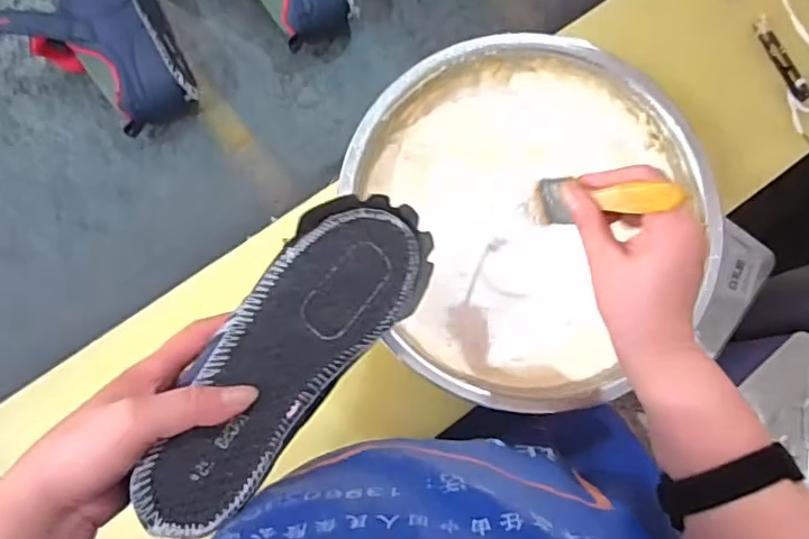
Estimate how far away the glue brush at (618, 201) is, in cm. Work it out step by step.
Edges: (532, 201), (684, 201)
Physical span parallel to the image plane ≈ 10.3 cm
Span in the image = 684 − 532 = 152 px
Focal length ≈ 630 px
Depth = focal length × physical span ÷ span in the image = 630 × 10.3 ÷ 152 = 42.7 cm
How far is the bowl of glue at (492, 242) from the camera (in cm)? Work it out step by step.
Edges: (336, 189), (717, 189)
Physical span parallel to the image plane ≈ 36.4 cm
Span in the image = 717 − 336 = 381 px
Depth = focal length × physical span ÷ span in the image = 630 × 36.4 ÷ 381 = 60.2 cm
